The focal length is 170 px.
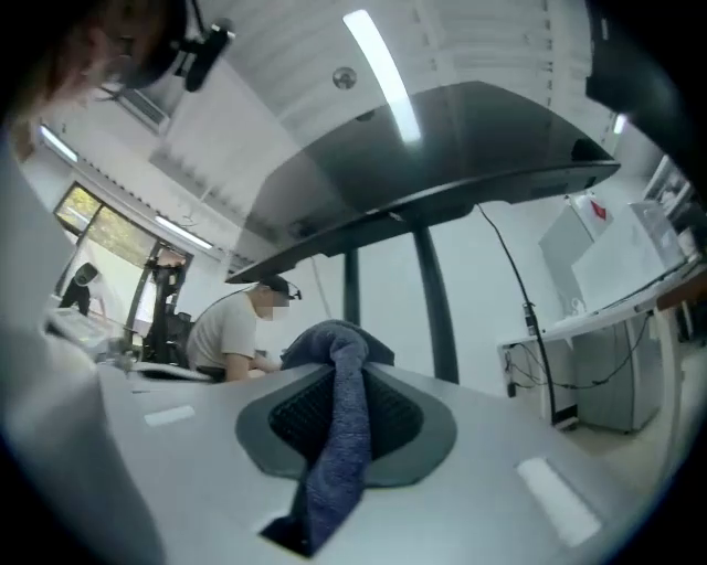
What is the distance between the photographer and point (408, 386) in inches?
2.66

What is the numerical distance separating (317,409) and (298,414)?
17 mm

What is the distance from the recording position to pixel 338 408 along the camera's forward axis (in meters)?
0.077

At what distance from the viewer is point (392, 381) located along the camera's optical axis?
2.94 inches

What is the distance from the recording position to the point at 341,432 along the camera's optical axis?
0.222 feet

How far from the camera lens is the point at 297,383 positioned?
70 mm

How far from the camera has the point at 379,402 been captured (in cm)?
7.6

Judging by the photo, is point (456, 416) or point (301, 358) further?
point (301, 358)

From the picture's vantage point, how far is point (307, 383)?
0.233ft

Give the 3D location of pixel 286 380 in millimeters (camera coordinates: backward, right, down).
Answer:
(-71, -33, 49)

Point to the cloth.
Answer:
[334, 464]

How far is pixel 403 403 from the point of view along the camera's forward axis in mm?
61

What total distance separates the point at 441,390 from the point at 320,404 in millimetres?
62

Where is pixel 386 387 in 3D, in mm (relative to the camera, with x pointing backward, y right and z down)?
(-73, 16, 54)

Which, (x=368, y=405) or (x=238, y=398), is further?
(x=368, y=405)

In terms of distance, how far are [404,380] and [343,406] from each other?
0.036 m

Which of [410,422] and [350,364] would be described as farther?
[350,364]

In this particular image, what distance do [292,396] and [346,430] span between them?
38 mm
